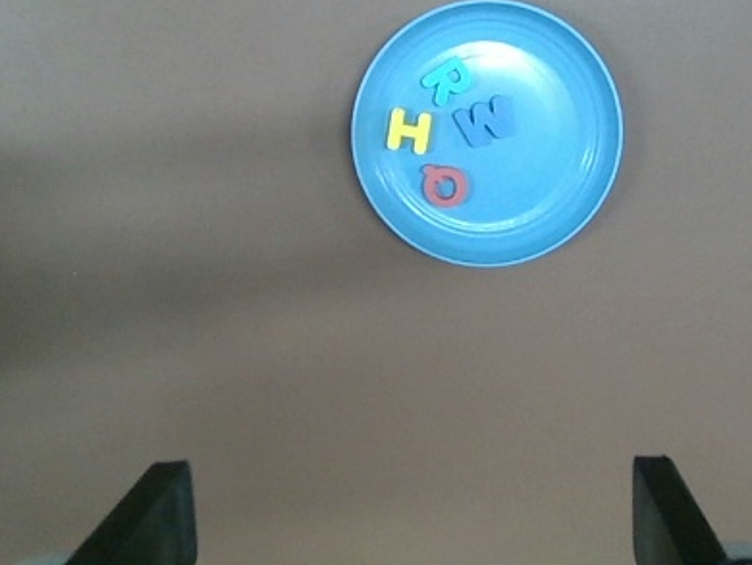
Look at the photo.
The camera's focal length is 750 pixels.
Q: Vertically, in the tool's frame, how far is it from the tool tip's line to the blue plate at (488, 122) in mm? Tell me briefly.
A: I'd say 70 millimetres up.
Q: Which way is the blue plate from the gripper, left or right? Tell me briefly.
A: From what I can see, right.
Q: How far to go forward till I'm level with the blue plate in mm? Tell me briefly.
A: About 401 millimetres, forward only.
